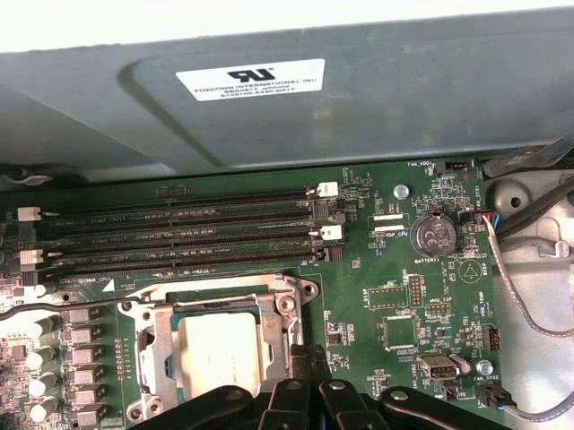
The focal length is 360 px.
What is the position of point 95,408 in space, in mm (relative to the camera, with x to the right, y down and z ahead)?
(-96, 95, 176)

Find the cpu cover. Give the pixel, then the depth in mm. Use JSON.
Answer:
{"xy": [162, 344], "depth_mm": 167}

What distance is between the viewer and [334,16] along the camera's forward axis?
0.056 m

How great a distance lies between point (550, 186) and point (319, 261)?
0.141 metres

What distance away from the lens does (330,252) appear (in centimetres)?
16.4

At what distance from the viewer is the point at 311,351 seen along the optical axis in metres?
0.146

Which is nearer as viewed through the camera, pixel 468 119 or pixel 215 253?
pixel 468 119

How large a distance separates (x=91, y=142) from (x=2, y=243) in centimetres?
10.4

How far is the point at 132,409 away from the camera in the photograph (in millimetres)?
180

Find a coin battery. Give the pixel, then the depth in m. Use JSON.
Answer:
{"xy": [432, 235], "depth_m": 0.178}

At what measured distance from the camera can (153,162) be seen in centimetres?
16.6

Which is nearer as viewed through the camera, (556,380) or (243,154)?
(243,154)

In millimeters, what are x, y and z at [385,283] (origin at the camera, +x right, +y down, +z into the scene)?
(51, 33, 183)

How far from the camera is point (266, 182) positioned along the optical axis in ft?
0.601

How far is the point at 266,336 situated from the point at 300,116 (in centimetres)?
11.3

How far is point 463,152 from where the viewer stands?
180 millimetres

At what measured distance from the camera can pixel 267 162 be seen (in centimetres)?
17.4

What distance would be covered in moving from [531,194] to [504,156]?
4.4 cm

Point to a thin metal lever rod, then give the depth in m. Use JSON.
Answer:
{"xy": [90, 305], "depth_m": 0.171}

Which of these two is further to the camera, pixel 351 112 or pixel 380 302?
pixel 380 302
